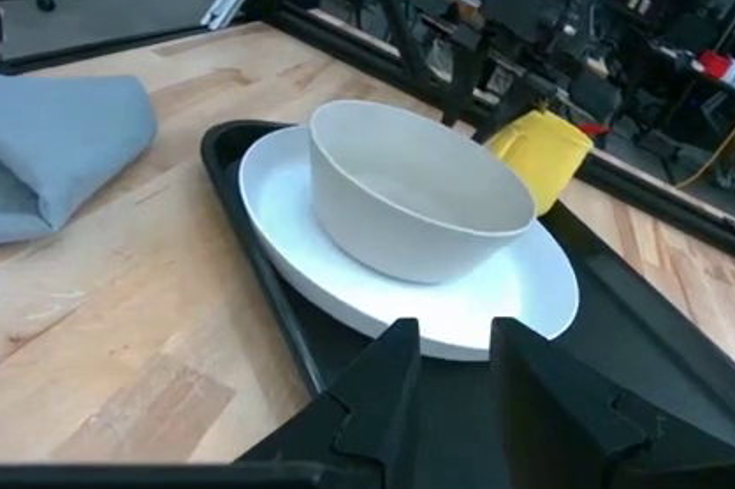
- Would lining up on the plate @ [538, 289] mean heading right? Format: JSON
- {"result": true}
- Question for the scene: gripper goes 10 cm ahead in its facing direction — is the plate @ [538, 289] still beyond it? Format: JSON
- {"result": true}
